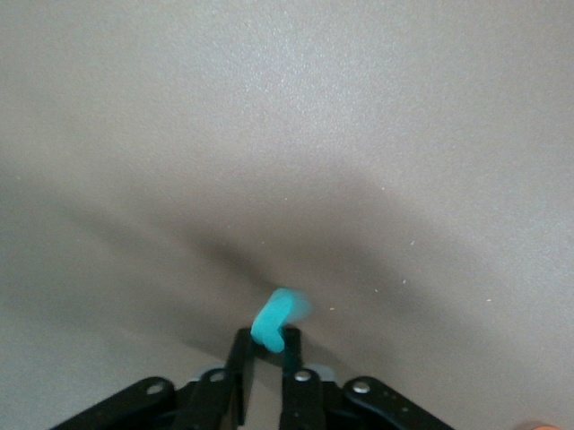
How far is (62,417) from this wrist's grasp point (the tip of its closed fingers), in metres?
0.106

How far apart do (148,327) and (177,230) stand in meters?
0.048

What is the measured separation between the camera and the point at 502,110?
13.6cm

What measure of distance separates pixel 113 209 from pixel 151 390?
0.251 ft

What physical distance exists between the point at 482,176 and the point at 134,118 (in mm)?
143

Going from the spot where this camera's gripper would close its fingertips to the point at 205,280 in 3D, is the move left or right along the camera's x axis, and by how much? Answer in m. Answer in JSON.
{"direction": "left", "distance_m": 0.026}

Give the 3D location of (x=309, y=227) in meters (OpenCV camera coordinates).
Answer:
(0.008, 0.004, 0.146)

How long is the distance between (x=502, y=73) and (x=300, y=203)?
0.306 feet

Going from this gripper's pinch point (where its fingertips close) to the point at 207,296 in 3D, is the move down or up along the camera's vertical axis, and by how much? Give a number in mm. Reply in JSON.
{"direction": "up", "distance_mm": 28}

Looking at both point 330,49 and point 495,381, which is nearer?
point 330,49

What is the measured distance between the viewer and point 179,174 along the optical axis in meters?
0.143

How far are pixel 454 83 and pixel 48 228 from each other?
178 mm

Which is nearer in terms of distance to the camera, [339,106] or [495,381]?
[339,106]

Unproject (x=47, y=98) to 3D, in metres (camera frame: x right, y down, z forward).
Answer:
(-0.098, -0.048, 0.139)

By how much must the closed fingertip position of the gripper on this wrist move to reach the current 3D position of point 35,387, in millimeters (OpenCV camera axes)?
(-111, 18, 1)

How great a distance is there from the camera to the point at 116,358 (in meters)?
0.161

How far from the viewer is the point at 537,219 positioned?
14.3cm

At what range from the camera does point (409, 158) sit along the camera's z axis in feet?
0.459

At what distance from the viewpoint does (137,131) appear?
0.460 feet

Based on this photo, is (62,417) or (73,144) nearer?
(73,144)

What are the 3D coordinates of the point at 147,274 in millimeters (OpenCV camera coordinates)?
(-62, 24, 152)

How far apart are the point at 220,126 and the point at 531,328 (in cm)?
16.1

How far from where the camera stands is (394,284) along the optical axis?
150 mm

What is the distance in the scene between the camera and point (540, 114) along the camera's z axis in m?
0.135

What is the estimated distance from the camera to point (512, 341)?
6.08 inches
